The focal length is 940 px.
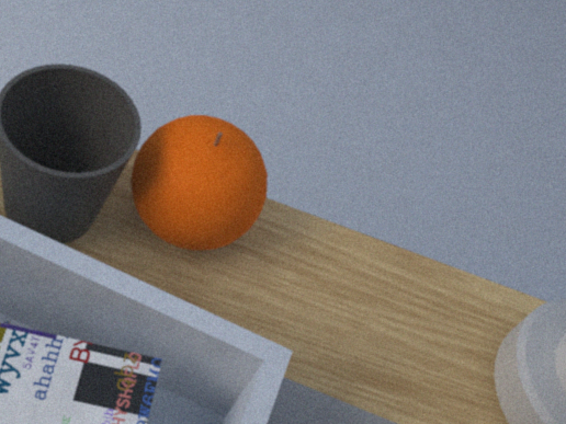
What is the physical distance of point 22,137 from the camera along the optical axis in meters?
0.53

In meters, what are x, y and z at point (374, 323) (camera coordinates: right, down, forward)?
(0.056, 0.069, 0.581)

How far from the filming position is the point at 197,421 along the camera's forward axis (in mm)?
504

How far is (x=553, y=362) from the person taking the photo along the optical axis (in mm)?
564

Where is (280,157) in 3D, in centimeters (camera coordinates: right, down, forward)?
(-0.5, -9.9, 170.0)

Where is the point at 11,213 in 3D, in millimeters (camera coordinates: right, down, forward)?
(-153, 1, 526)

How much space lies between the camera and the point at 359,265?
603 millimetres

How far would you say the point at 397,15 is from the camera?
2.03m

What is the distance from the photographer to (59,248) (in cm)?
45.3

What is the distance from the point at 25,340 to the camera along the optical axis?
1.425 ft

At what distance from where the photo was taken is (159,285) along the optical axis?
0.55 m

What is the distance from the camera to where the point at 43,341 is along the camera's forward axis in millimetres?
436
